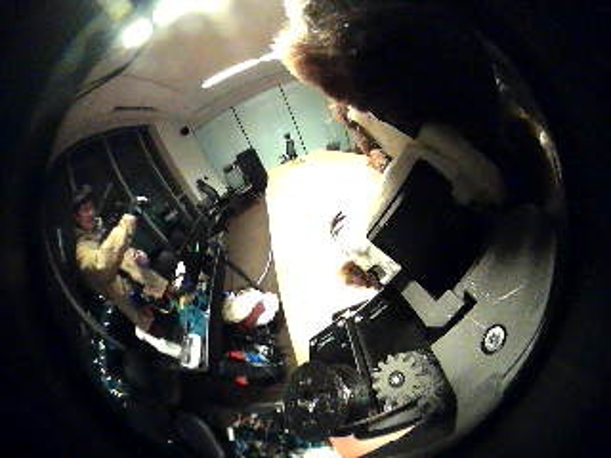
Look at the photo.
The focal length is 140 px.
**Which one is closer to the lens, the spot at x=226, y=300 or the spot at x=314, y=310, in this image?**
the spot at x=314, y=310

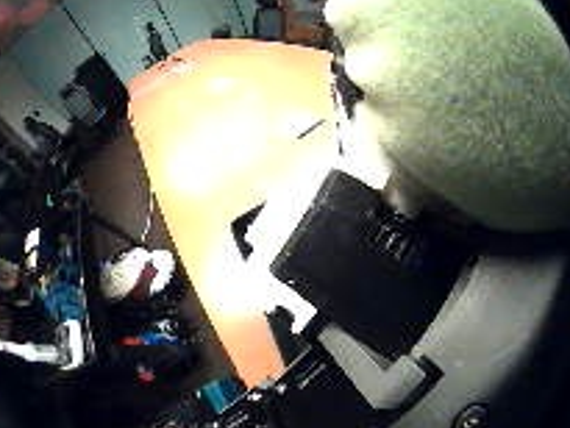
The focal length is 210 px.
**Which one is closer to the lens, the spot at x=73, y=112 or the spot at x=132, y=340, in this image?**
the spot at x=132, y=340

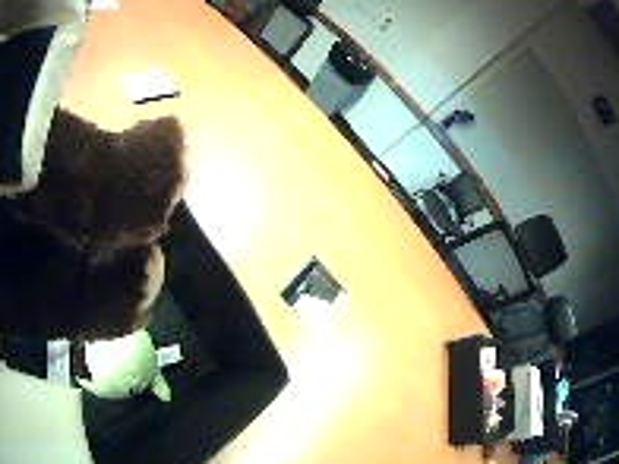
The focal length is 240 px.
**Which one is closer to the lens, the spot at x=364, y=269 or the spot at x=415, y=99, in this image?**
the spot at x=364, y=269

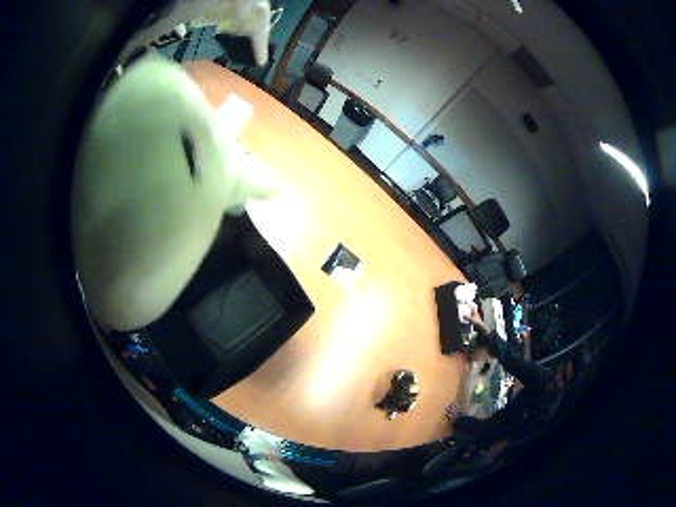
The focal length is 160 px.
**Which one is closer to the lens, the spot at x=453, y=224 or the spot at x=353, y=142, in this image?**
the spot at x=453, y=224

